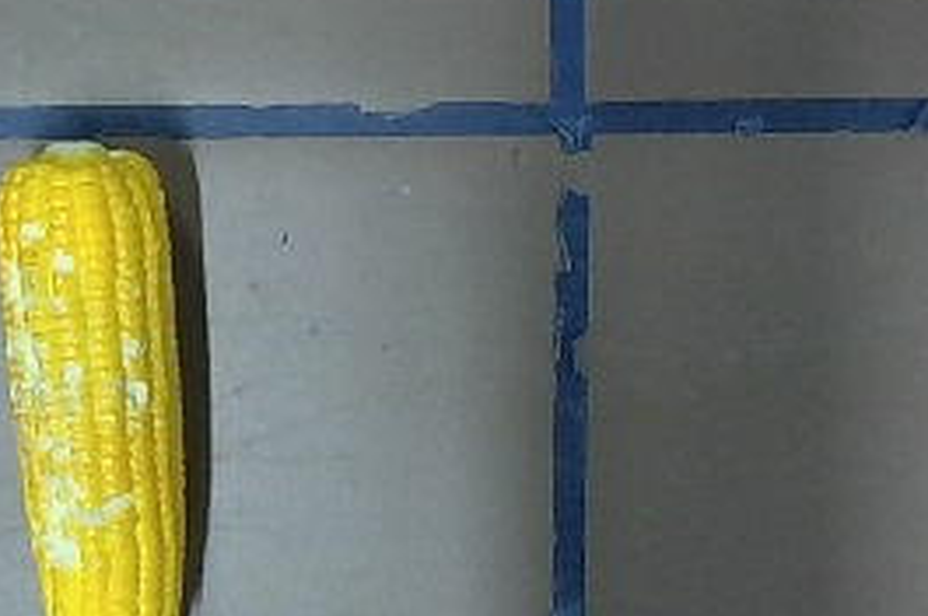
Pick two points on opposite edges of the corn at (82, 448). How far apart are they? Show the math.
Actual size ≈ 4.4 cm
Endpoints: (23, 453), (180, 441)
Size in pixels = √((180 − 23)² + (453 − 441)²) = 157 px
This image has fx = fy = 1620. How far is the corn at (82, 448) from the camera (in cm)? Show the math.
Distance = focal length × actual size ÷ size in pixels = 1620 × 4.4 ÷ 157 = 45.4 cm
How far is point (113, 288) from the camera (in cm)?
44.4
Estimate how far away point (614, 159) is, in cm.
48.4
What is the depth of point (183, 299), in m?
0.493
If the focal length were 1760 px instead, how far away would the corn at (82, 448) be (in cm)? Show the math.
Distance = focal length × actual size ÷ size in pixels = 1760 × 4.4 ÷ 157 = 49.3 cm
